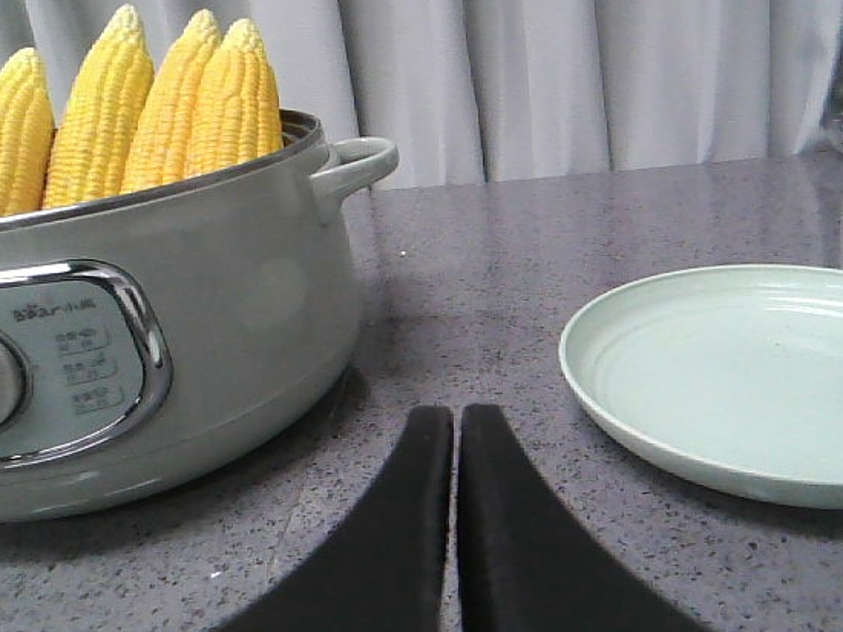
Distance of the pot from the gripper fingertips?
19.6 cm.
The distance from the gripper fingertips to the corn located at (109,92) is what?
38.3 cm.
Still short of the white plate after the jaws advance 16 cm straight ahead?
Yes.
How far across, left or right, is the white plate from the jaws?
Right 15.1 cm.
